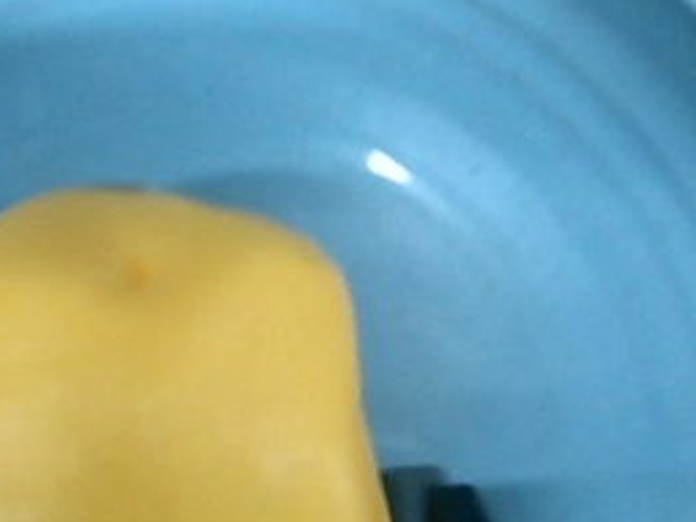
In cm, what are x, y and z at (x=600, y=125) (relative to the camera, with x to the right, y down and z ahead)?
(3.3, -1.8, 13.9)

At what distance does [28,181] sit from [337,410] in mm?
58

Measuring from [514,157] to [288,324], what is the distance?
0.047 m

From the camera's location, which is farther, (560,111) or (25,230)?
(560,111)

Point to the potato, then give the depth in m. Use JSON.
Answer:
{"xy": [146, 442], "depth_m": 0.106}

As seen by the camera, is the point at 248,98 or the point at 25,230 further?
the point at 248,98

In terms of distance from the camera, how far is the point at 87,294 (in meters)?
0.110

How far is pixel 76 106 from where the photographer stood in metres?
0.139

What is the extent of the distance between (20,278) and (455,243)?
0.062 meters

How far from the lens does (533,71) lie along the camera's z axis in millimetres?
138

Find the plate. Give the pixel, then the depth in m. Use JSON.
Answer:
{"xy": [573, 176], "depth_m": 0.143}

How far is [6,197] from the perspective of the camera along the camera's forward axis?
0.462ft

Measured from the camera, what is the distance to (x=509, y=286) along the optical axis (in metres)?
0.149

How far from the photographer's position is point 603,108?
13.8 centimetres

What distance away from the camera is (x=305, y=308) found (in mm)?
114

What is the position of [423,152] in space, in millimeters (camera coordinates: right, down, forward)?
(10, -15, 144)

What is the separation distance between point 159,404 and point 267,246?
0.87 inches

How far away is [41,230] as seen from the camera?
0.115m
